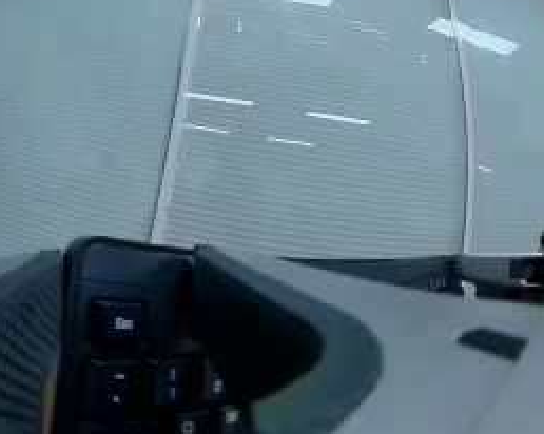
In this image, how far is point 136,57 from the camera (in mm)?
892

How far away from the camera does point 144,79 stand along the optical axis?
0.908 m

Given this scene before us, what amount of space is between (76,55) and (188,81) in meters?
0.410

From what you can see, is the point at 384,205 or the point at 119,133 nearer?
the point at 119,133

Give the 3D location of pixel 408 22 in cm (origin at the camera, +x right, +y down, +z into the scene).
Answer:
(60.0, -70.2, 117.8)

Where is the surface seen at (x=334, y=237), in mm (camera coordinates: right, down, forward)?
(199, 66, 1130)

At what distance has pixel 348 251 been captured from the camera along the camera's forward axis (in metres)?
1.149

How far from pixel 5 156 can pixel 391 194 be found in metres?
1.323

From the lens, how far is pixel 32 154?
0.824 metres

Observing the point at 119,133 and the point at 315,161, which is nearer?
the point at 119,133

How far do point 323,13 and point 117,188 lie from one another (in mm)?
969

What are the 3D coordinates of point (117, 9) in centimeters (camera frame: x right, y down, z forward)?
(-49.6, -71.3, 85.2)

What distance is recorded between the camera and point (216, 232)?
102.0cm

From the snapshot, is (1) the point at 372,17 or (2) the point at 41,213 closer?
(2) the point at 41,213

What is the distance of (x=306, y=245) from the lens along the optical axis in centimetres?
110.6

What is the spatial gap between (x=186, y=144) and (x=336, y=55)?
2.042 ft

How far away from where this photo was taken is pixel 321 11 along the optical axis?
3.514 feet

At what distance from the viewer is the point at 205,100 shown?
3.195ft

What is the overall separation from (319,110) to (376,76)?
0.269m

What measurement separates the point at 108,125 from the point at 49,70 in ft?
1.005

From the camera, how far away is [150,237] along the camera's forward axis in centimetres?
96.2
